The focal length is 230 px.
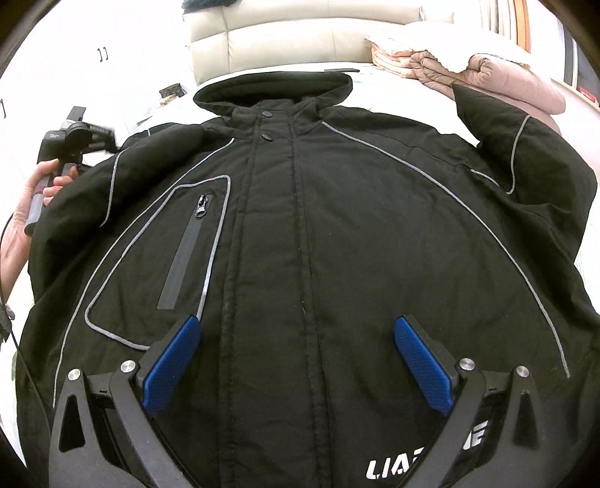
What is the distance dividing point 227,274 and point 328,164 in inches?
5.54

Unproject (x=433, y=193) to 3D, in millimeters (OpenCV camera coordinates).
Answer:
(116, -49, 172)

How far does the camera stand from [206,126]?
27.6cm

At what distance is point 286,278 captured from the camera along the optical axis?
13.6 centimetres

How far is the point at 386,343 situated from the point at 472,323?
0.179 ft

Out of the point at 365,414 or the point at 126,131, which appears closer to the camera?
the point at 365,414

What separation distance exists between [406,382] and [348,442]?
0.127 feet

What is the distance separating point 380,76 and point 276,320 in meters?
1.046

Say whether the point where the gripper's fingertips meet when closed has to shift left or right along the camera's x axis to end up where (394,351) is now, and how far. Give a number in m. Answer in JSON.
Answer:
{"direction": "right", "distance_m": 0.045}

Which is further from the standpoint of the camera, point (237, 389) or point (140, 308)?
point (140, 308)

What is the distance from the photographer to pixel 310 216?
0.549ft

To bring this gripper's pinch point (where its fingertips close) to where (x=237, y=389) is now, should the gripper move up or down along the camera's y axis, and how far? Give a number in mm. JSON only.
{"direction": "down", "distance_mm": 31}

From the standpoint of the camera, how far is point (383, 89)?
0.536 m

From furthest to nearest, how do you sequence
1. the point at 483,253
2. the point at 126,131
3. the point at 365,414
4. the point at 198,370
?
the point at 126,131
the point at 483,253
the point at 198,370
the point at 365,414

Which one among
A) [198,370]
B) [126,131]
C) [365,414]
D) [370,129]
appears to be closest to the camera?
[365,414]

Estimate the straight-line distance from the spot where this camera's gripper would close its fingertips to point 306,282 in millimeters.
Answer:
18

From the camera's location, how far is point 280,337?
4.42 inches

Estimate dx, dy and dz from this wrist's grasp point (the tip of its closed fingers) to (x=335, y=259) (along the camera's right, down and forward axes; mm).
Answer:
(20, -30, 12)

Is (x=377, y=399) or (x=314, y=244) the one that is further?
(x=314, y=244)

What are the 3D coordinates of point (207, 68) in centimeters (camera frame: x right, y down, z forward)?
(-62.8, -123.3, 111.3)

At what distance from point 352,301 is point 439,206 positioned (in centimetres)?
11.3

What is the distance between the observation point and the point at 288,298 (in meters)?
0.127

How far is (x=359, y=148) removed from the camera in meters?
0.230

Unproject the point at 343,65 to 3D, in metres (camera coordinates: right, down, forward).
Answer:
(0.248, -1.043, 0.985)

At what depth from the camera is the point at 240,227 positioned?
168mm

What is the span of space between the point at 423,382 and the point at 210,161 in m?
0.281

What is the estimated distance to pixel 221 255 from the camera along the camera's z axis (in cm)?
15.4
